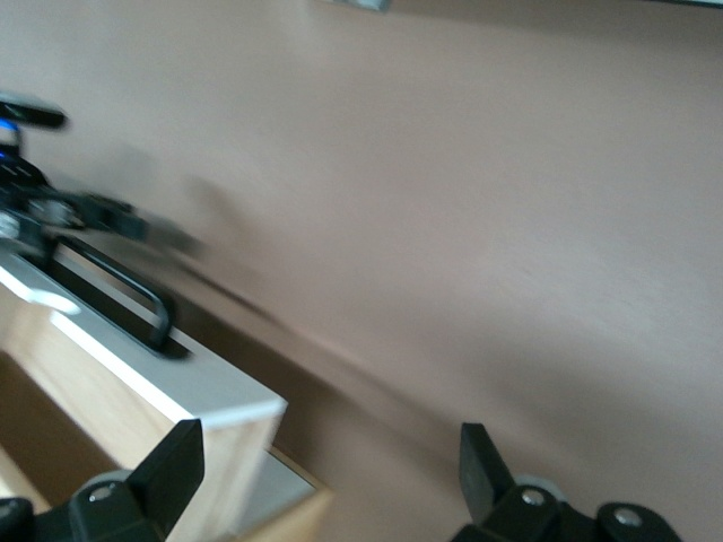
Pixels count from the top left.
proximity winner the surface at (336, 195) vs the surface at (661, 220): The surface at (661, 220)
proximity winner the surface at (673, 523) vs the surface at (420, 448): The surface at (673, 523)
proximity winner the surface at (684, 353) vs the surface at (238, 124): The surface at (684, 353)
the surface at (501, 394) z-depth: 13.1 inches
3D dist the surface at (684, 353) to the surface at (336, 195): 11.8 inches
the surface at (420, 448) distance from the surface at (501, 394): 3.1 inches
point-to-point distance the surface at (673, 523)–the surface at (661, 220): 7.8 inches
